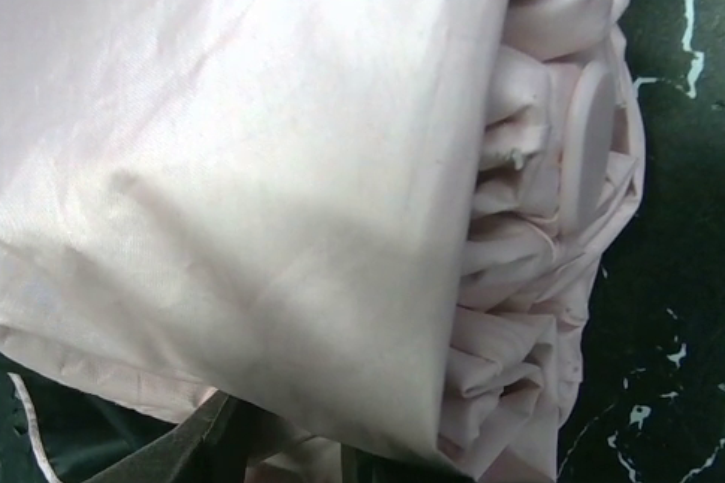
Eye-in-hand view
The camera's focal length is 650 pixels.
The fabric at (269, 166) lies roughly 78 mm from the fingertips.
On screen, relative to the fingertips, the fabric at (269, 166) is higher.
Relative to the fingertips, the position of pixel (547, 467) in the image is lower.
